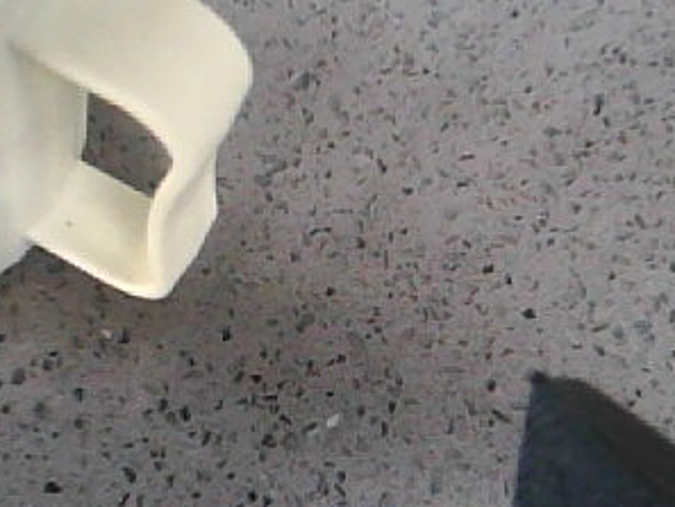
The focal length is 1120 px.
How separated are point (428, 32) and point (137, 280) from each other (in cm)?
9.5

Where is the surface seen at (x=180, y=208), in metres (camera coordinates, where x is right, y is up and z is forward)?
(-0.023, 0.007, 0.165)

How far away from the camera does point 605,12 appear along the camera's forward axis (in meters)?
0.261

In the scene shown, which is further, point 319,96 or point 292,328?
point 319,96

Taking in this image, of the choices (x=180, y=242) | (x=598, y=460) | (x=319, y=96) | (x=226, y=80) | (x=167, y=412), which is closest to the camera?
(x=598, y=460)

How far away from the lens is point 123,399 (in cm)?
20.6

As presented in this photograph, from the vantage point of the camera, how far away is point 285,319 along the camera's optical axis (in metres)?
0.218

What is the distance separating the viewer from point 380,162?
0.235m

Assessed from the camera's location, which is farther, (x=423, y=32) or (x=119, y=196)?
(x=423, y=32)

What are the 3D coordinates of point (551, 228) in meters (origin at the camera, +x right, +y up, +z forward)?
(0.043, 0.005, 0.237)

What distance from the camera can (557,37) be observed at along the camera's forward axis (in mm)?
255

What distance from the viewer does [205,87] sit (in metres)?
0.143

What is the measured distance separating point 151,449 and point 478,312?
70 mm

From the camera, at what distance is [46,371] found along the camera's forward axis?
205 mm

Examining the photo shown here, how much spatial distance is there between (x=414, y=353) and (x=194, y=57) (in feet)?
0.314

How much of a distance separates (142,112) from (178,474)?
0.087 meters

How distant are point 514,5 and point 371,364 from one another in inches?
3.62

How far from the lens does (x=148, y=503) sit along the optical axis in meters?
0.200

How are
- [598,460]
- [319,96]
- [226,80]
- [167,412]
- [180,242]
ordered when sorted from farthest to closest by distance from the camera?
[319,96], [167,412], [180,242], [226,80], [598,460]

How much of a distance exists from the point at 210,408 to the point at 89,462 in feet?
0.079

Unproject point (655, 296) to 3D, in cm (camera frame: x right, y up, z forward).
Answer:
(6.3, -0.8, 23.7)

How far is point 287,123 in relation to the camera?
0.234m
